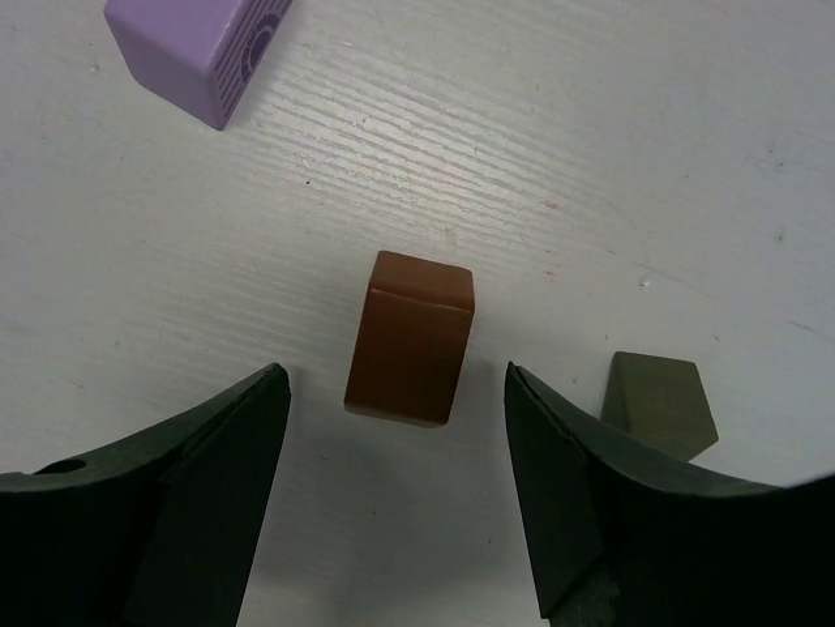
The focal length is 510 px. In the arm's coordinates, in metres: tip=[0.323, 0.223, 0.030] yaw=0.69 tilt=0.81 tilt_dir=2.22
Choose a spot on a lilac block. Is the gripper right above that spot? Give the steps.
Lilac block: at (196, 51)
Spot straight below the gripper: (396, 378)
Gap right in the image ≈ -0.050 m
Gap up in the image ≈ 0.085 m
Image right, in the arm's axes = (cos(yaw), sin(yaw)) = (cos(0.69), sin(0.69)) = (0.771, 0.637)
Image up, in the arm's axes = (-sin(yaw), cos(yaw)) = (-0.637, 0.771)
Move = gap right × image right + gap up × image up = -0.050 × (0.771, 0.637) + 0.085 × (-0.637, 0.771) = (-0.093, 0.034) m
New position = tip + move = (0.323, 0.223) + (-0.093, 0.034) = (0.230, 0.257) m
Distance to move = √((-0.093)² + 0.034²) = 0.099 m
Lined up (within 0.02 m)? 0.099 ≥ 0.02, so no
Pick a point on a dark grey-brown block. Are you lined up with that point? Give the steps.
Dark grey-brown block: at (656, 401)
Spot straight below the gripper: (396, 378)
Gap right in the image ≈ 0.080 m
Gap up in the image ≈ -0.008 m
Image right, in the arm's axes = (cos(yaw), sin(yaw)) = (cos(0.69), sin(0.69)) = (0.771, 0.637)
Image up, in the arm's axes = (-sin(yaw), cos(yaw)) = (-0.637, 0.771)
Move = gap right × image right + gap up × image up = 0.080 × (0.771, 0.637) + (-0.008) × (-0.637, 0.771) = (0.067, 0.045) m
New position = tip + move = (0.323, 0.223) + (0.067, 0.045) = (0.390, 0.268) m
Distance to move = √(0.067² + 0.045²) = 0.081 m
Lined up (within 0.02 m)? 0.081 ≥ 0.02, so no
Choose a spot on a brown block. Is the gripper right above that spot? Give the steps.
Brown block: at (419, 310)
Spot straight below the gripper: (396, 378)
Gap right in the image ≈ 0.007 m
Gap up in the image ≈ 0.021 m
Image right, in the arm's axes = (cos(yaw), sin(yaw)) = (cos(0.69), sin(0.69)) = (0.771, 0.637)
Image up, in the arm's axes = (-sin(yaw), cos(yaw)) = (-0.637, 0.771)
Move = gap right × image right + gap up × image up = 0.007 × (0.771, 0.637) + 0.021 × (-0.637, 0.771) = (-0.008, 0.021) m
New position = tip + move = (0.323, 0.223) + (-0.008, 0.021) = (0.315, 0.244) m
Distance to move = √((-0.008)² + 0.021²) = 0.022 m
Lined up (within 0.02 m)? 0.022 ≥ 0.02, so no
